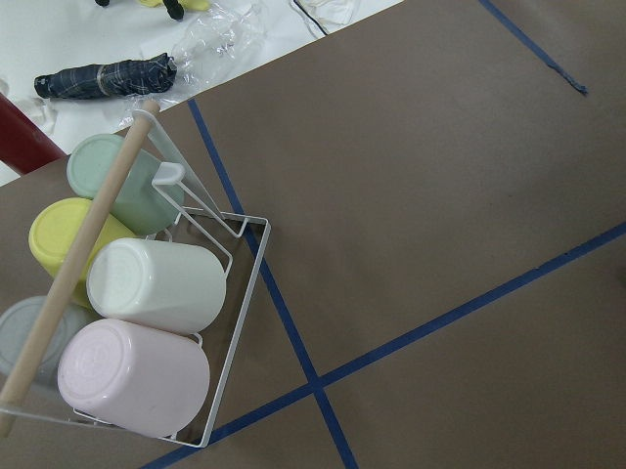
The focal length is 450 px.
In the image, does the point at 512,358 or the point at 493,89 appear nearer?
the point at 512,358

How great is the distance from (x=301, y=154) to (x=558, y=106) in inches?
11.41

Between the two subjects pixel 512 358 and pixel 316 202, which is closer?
pixel 512 358

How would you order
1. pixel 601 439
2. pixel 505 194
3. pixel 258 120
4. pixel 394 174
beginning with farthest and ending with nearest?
1. pixel 258 120
2. pixel 394 174
3. pixel 505 194
4. pixel 601 439

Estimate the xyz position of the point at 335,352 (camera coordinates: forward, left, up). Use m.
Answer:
(0.426, -0.020, -0.108)

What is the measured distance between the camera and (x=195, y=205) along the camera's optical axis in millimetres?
505

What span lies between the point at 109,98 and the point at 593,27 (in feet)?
2.328

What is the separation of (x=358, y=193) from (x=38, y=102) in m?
0.631

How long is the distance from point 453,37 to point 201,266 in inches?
17.19

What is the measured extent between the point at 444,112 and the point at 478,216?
137 millimetres

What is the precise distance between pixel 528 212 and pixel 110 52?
75.9 cm

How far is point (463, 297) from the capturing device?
0.429 meters

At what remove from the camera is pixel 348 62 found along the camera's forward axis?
1.901 ft

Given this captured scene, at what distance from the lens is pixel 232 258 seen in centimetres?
48.1

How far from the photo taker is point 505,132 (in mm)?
499

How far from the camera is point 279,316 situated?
449 millimetres

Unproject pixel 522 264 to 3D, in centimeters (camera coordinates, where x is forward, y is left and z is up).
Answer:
(43.4, -19.9, -2.6)

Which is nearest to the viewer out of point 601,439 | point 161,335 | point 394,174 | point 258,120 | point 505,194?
point 161,335

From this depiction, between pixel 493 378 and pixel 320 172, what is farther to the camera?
pixel 320 172

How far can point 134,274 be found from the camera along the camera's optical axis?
1.008 ft

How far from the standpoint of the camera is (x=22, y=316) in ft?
1.021

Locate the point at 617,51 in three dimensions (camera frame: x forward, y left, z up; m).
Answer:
(0.522, -0.351, 0.215)

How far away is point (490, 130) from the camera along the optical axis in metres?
0.503
